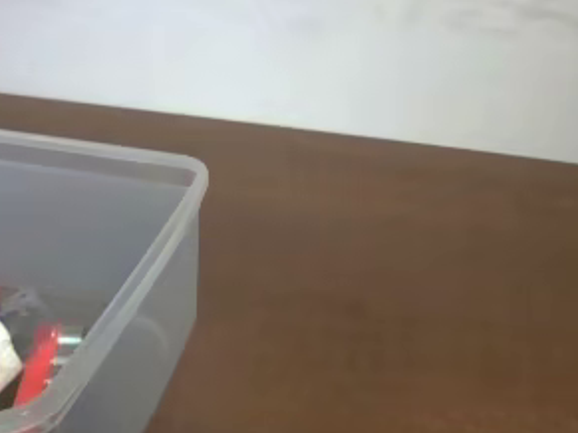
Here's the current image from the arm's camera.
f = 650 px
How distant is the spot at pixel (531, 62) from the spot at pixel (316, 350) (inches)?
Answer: About 13.8 inches
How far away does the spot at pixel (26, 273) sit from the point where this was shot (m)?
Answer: About 0.401 meters
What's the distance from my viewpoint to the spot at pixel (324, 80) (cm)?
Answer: About 60.7 centimeters
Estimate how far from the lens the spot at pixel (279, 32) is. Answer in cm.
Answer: About 59.3 centimeters
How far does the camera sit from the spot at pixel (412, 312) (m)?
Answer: About 0.399 meters
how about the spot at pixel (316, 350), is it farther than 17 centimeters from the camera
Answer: Yes
